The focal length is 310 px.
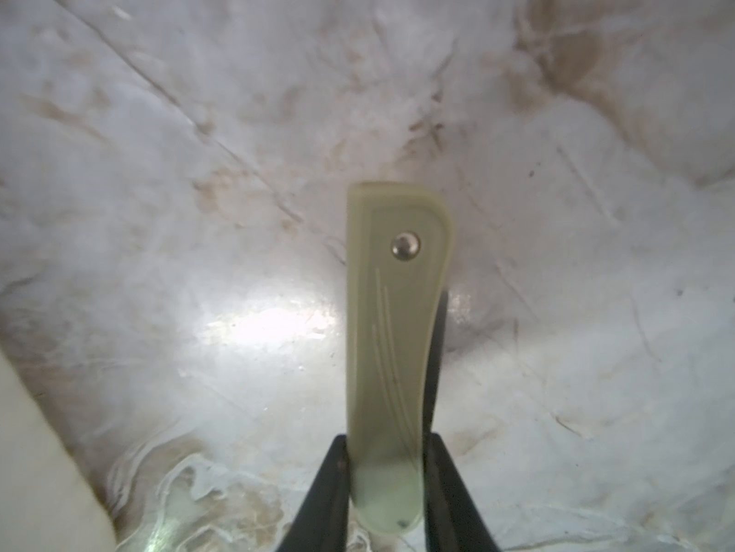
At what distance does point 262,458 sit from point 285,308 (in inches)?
2.83

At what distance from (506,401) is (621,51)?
106 mm

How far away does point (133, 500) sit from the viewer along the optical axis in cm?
15.0

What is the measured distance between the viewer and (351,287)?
0.068 m

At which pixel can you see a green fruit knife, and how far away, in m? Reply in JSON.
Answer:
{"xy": [394, 335], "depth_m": 0.070}

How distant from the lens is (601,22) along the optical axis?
6.8 centimetres

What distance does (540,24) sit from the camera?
69 mm

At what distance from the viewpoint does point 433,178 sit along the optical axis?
84 mm

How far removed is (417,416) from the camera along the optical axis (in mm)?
78

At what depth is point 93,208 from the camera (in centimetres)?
9.4

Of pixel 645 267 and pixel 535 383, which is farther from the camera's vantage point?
pixel 535 383

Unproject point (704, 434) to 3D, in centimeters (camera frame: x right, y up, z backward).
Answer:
(13.9, -6.1, -11.8)

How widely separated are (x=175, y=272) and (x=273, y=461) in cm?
8.5

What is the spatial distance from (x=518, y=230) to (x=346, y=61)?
63 millimetres

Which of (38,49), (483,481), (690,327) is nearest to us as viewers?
(38,49)

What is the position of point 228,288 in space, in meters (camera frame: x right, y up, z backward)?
(-0.044, -0.004, -0.102)

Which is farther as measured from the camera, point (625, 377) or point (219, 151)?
point (625, 377)

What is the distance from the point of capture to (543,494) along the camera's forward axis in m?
0.138
